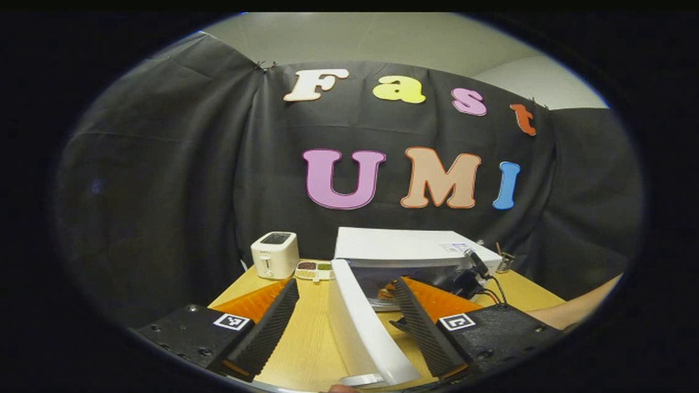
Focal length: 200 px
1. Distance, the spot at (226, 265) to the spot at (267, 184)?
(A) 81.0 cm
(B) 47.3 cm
(B) 47.3 cm
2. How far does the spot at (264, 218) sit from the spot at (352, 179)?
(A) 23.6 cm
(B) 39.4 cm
(B) 39.4 cm
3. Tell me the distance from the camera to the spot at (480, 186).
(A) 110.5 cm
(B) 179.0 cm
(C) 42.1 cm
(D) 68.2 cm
(D) 68.2 cm
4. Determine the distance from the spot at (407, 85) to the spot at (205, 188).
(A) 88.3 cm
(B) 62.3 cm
(A) 88.3 cm
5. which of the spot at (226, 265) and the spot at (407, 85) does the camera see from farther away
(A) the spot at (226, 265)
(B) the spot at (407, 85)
(A) the spot at (226, 265)
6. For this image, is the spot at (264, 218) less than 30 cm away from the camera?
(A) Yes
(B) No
(B) No
